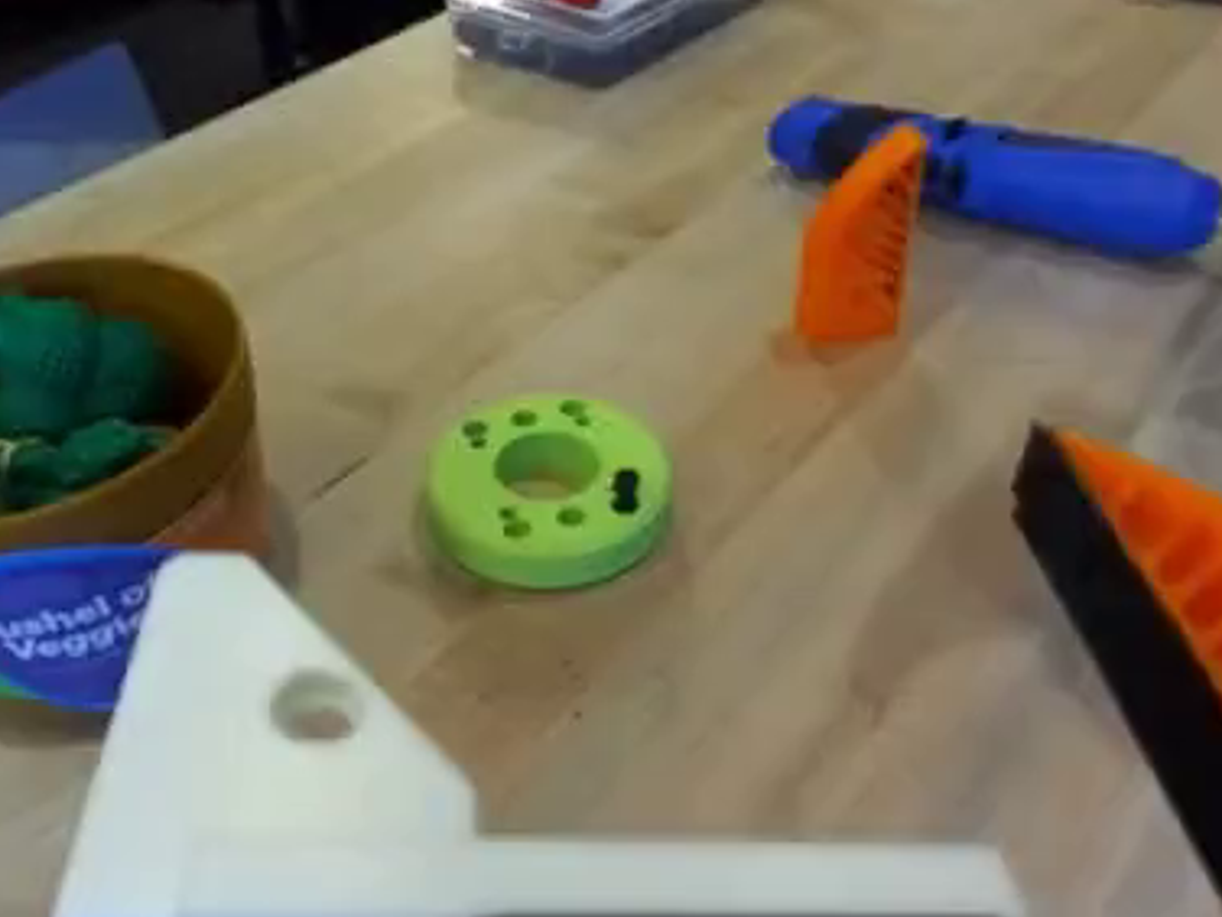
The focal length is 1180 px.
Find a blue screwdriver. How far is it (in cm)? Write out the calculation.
Position in the image: (1116, 199)
Endpoints: (1013, 225), (1031, 136)
Apparent size = √((1031 − 1013)² + (225 − 136)²) = 91 px
True size ≈ 4.1 cm
Depth = focal length × true size ÷ apparent size = 1180 × 4.1 ÷ 91 = 53.2 cm
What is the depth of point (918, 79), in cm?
71.3
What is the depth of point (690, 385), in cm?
49.0
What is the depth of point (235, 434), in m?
0.347
